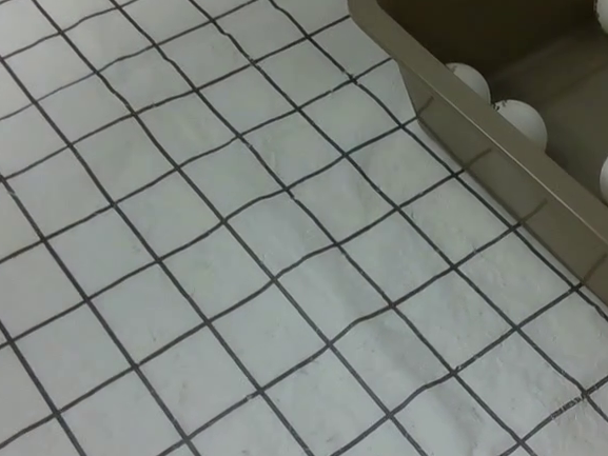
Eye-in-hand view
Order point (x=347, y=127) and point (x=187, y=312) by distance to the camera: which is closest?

point (x=187, y=312)

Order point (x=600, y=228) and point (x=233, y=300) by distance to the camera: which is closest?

point (x=600, y=228)

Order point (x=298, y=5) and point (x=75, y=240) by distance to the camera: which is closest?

point (x=75, y=240)

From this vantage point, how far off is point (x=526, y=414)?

about 42.4 cm

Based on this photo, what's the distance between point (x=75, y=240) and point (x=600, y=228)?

about 27.3 cm

